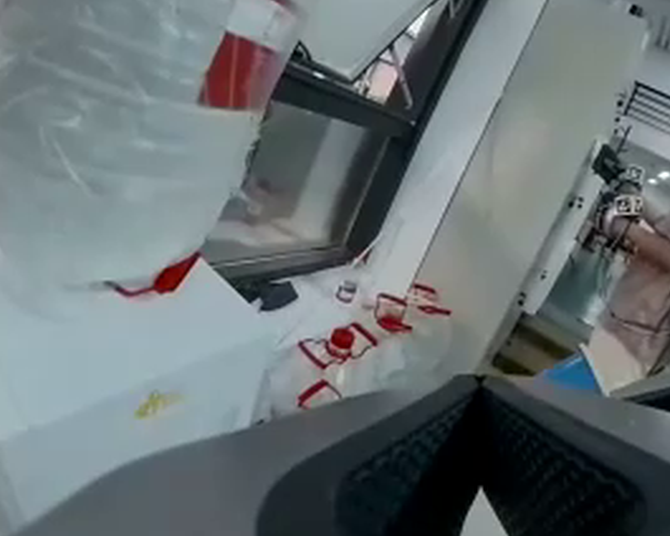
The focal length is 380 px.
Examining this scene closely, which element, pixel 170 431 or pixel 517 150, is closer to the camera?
pixel 170 431

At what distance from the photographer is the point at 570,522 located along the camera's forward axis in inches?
2.50

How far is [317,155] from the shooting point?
1.641 meters

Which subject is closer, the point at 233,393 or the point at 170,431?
the point at 170,431

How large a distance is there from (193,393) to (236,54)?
0.304 meters

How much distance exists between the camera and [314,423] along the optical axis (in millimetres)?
84

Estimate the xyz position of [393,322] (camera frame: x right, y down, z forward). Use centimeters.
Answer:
(18.1, 17.8, 126.2)

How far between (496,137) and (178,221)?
1333mm

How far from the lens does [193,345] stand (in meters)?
0.390

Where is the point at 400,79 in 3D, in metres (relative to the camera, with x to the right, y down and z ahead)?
(0.243, -0.809, 1.522)

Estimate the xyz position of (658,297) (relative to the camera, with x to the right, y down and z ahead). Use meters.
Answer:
(0.915, 0.132, 0.858)

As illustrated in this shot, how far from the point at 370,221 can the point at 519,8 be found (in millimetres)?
1148

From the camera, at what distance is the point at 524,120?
1.255 m

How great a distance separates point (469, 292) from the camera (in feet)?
4.907

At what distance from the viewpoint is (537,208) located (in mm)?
1271

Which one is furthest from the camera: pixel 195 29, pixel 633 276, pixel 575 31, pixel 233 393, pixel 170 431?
pixel 575 31

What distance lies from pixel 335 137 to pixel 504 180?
2.459 ft

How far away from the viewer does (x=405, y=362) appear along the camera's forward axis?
49.93 inches

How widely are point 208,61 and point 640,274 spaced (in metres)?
1.206

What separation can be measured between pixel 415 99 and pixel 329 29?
1.567 ft

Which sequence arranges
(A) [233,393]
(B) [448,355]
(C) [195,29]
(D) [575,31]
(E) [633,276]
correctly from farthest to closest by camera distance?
(B) [448,355] > (D) [575,31] > (E) [633,276] > (A) [233,393] > (C) [195,29]

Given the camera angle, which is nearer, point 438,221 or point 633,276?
point 633,276

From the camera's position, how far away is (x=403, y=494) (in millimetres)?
78
